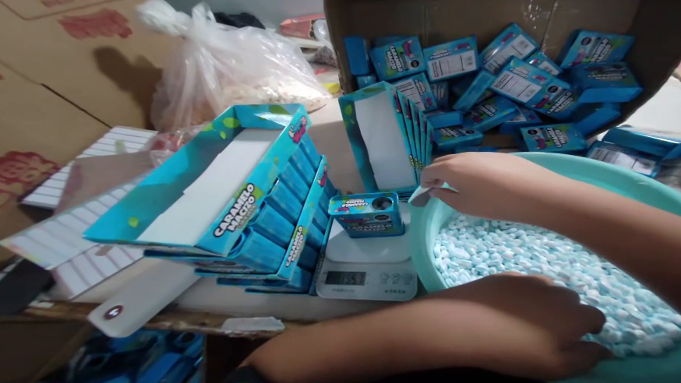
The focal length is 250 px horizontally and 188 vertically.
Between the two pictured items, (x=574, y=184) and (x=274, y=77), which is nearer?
(x=574, y=184)

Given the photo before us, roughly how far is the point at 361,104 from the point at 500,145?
28.5 cm

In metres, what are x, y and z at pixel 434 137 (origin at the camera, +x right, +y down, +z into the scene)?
(0.176, -0.136, 0.438)

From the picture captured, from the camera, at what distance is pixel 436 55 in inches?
16.87

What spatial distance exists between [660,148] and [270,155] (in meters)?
0.561

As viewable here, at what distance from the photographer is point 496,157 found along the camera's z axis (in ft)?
0.646

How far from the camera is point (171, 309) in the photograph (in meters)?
0.407

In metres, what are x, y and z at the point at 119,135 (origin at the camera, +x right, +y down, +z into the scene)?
(-0.468, -0.164, 0.645)

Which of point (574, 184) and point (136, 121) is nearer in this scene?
point (574, 184)

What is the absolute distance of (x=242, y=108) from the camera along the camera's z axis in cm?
31.6

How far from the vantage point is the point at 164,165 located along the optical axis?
0.258m

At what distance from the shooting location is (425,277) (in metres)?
0.234

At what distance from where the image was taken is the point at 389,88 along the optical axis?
341 millimetres

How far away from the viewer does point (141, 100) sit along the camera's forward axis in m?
0.704

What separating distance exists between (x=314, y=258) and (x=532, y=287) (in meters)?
0.258

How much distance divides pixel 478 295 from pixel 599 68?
54.1cm

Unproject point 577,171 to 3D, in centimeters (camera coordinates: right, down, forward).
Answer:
(30.1, -3.3, 26.2)

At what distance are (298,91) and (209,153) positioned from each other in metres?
0.457

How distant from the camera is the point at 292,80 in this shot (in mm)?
653

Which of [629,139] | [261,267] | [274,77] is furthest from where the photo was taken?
[274,77]

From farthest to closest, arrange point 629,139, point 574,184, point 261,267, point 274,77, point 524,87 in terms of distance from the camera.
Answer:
1. point 274,77
2. point 524,87
3. point 629,139
4. point 261,267
5. point 574,184

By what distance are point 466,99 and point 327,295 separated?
0.488 m

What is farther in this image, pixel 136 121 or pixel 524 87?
pixel 136 121
